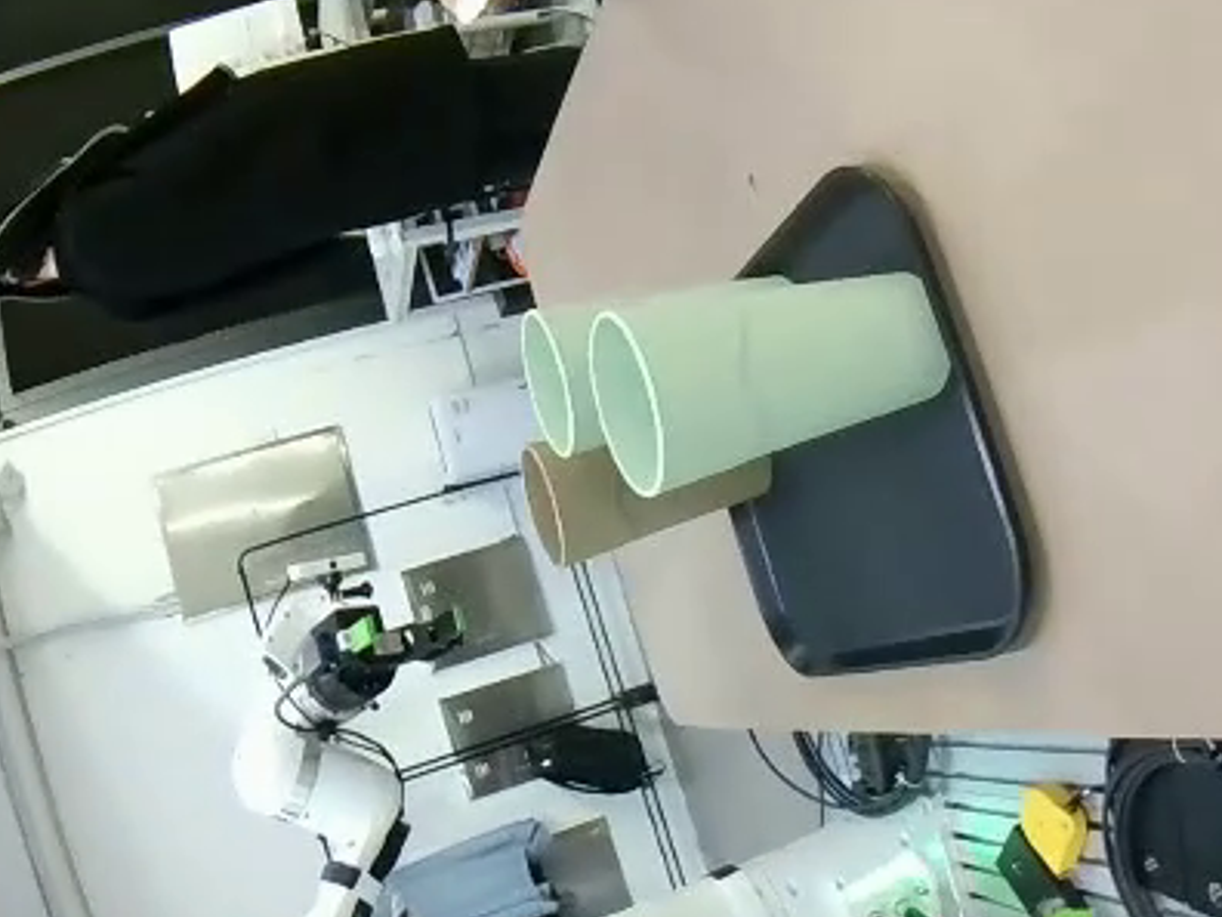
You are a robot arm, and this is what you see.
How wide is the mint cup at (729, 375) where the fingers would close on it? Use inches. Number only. 3.1
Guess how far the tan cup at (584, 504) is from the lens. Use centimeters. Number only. 70.4
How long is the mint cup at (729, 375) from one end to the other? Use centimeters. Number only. 16.9
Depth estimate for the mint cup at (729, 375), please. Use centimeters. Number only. 47.5
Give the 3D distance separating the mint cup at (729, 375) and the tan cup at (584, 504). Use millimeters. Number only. 247
